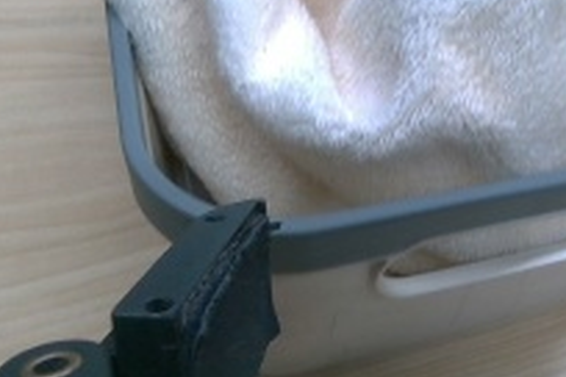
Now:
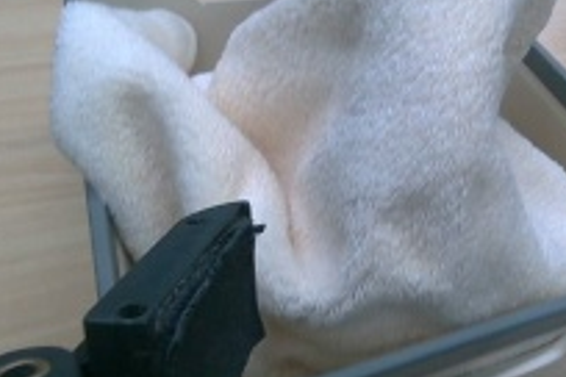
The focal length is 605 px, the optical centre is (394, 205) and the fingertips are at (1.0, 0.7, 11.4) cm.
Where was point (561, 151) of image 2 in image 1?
out of view
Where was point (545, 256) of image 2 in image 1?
out of view
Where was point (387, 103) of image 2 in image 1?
out of view
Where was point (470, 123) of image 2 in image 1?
out of view
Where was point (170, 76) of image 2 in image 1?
out of view
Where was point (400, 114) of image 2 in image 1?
out of view
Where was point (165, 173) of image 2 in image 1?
[196, 6]
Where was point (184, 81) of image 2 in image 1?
out of view
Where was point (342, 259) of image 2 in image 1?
[397, 84]
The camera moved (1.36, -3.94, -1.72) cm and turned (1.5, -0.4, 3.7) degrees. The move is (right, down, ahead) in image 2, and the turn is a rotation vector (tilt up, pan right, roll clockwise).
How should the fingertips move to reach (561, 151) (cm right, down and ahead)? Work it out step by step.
In image 1: out of view, so can't triangulate
Estimated depth ≈ 26.7 cm
Right of the camera = (x - centre x) · depth / focal length = (561 - 394) · 26.7 / 605 = 7.4 cm
Down from the camera = (y - centre y) · depth / focal length = (151 - 205) · 26.7 / 605 = -2.4 cm
From the fingertips = (right, down, depth) - fingertips = (7.4, -2.4, 26.7) - (1.0, 0.7, 11.4) = (6.4, -3.1, 15.3) cm
Between the fingers? no
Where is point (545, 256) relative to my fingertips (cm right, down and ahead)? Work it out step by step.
In image 1: out of view, so can't triangulate
Estimated depth ≈ 18.9 cm
Right of the camera = (x - centre x) · depth / focal length = (545 - 394) · 18.9 / 605 = 4.7 cm
Down from the camera = (y - centre y) · depth / focal length = (256 - 205) · 18.9 / 605 = 1.6 cm
From the fingertips = (right, down, depth) - fingertips = (4.7, 1.6, 18.9) - (1.0, 0.7, 11.4) = (3.7, 0.9, 7.5) cm
Between the fingers? no
